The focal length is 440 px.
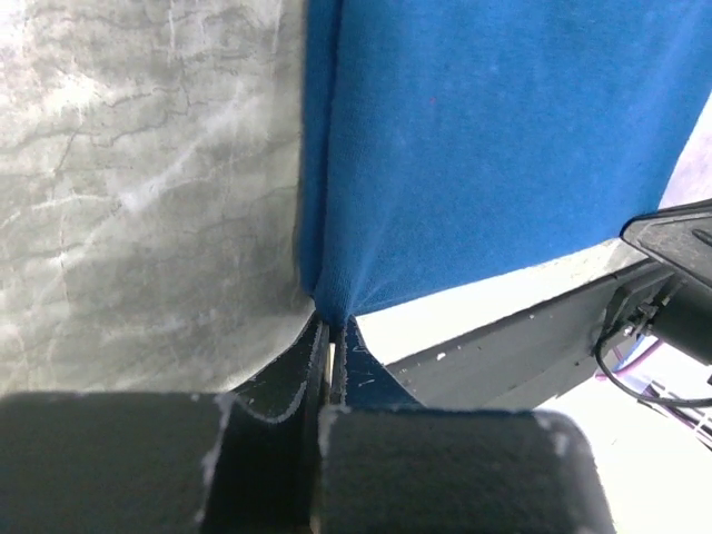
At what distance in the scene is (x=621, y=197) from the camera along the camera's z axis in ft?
0.801

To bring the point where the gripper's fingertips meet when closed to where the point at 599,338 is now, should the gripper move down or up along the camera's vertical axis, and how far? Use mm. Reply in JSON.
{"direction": "down", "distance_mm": 40}

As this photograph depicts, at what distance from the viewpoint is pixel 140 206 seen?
0.102 meters

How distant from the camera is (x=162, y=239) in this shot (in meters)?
0.110

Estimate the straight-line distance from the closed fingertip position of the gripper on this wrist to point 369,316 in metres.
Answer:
0.029

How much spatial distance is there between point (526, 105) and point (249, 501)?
16.2cm

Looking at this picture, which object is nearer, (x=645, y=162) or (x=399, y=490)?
(x=399, y=490)

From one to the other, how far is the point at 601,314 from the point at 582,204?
15.6 cm

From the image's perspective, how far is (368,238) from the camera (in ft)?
0.477

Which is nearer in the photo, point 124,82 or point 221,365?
point 124,82

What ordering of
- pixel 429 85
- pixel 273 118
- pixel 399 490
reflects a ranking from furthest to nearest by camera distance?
pixel 429 85 → pixel 273 118 → pixel 399 490

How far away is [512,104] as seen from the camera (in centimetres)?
15.7

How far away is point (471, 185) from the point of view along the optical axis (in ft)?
0.550

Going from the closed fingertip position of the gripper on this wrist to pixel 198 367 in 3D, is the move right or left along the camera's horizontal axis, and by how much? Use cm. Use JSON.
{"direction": "left", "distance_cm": 4.3}

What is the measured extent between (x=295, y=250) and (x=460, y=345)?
0.130m

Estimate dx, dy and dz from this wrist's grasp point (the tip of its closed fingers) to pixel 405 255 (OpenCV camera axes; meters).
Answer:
(0.025, -0.023, 0.015)

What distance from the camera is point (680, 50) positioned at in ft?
0.667

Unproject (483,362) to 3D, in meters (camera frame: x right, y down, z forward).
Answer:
(0.076, 0.054, 0.257)

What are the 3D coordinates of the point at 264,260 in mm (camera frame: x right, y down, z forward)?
(-27, -3, 131)

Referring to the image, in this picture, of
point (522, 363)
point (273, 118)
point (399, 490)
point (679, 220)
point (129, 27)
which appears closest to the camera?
point (399, 490)

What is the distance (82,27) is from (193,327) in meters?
0.079

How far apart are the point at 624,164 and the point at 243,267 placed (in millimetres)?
209

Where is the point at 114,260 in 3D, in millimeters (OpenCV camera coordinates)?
(-58, -2, 105)

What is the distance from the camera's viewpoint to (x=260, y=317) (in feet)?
0.465

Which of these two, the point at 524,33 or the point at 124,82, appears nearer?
the point at 124,82

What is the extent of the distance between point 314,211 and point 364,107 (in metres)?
0.033

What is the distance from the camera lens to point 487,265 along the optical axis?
206 mm
